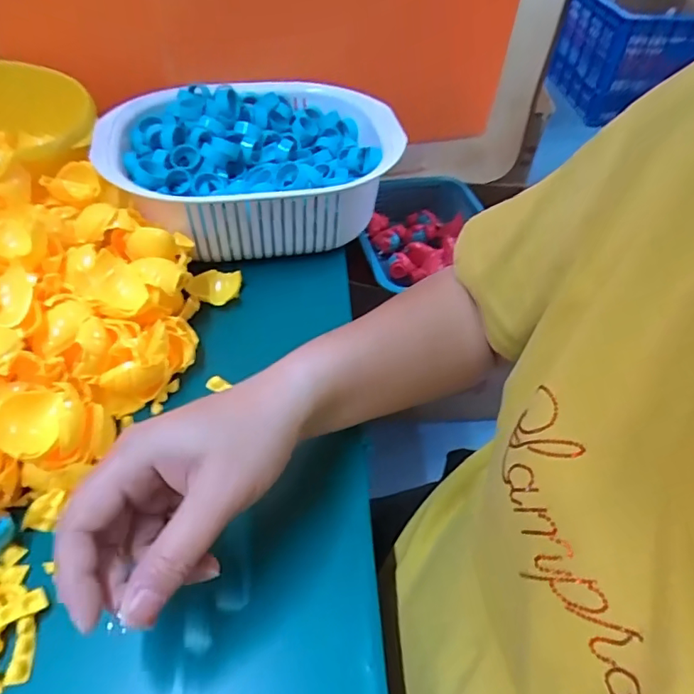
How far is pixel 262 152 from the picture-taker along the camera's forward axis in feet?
1.639

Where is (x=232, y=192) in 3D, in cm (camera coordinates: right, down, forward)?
(-8.9, -11.9, 41.2)

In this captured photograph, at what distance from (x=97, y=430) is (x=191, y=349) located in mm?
86

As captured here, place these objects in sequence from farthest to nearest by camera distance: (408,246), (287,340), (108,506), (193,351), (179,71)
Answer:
(408,246) > (179,71) > (287,340) > (193,351) > (108,506)

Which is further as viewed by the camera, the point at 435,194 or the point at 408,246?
the point at 435,194

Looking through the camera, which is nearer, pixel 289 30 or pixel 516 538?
pixel 516 538

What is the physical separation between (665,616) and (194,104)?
51.0cm

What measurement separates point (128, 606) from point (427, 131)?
56.6 centimetres

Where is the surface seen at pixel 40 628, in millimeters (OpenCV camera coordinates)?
(-164, 151, 286)

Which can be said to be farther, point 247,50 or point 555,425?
point 247,50

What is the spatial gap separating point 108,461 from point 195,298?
21.8 cm

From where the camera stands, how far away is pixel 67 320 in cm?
34.9

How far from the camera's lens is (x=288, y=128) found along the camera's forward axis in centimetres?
52.8

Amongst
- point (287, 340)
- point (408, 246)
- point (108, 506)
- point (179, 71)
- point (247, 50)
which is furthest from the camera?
point (408, 246)

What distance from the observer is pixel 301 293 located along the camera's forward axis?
47.7 cm

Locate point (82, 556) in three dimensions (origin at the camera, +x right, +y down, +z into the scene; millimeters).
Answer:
(-111, 88, 224)

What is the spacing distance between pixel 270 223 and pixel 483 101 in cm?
33.9

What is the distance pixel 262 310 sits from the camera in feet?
1.515

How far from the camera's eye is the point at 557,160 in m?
2.457

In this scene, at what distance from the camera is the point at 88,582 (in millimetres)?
225

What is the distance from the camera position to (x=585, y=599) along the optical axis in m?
0.218

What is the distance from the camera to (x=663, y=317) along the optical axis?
211 mm

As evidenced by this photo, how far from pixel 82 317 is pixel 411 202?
2.921 feet
